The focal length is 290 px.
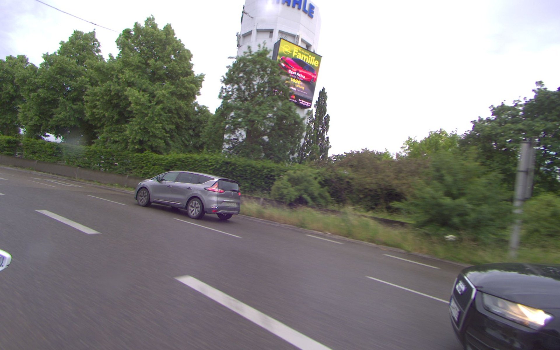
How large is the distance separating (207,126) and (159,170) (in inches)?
258

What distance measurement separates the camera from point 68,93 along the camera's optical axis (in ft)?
85.4

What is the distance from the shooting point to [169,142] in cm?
2193

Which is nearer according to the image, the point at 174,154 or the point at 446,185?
the point at 446,185

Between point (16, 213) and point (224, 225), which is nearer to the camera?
point (16, 213)

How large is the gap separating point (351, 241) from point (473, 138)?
21.8m

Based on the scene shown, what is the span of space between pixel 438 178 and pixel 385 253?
4137mm

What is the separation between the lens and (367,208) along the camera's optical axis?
16528mm

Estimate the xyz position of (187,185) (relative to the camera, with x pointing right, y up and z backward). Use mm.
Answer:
(-3465, -80, -10656)

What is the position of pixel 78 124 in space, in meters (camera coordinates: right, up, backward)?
(-17.52, 4.85, -24.82)

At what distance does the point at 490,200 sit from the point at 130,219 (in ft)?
41.3

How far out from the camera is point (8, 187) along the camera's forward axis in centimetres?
1154

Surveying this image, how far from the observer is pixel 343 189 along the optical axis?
16.7 meters

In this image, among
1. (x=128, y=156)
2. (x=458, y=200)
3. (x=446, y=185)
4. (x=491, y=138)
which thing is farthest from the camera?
(x=491, y=138)

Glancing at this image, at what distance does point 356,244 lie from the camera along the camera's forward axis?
1042 centimetres

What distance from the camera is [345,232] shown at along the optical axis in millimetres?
11232

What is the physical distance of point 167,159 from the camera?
764 inches

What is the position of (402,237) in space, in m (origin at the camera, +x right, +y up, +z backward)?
(4.59, -1.98, -10.91)

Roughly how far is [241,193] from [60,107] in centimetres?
2344

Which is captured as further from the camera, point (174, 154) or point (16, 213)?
point (174, 154)

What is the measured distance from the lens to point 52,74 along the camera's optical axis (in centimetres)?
2392

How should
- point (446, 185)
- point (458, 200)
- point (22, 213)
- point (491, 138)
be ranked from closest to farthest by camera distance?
point (22, 213), point (458, 200), point (446, 185), point (491, 138)

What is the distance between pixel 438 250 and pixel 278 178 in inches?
398
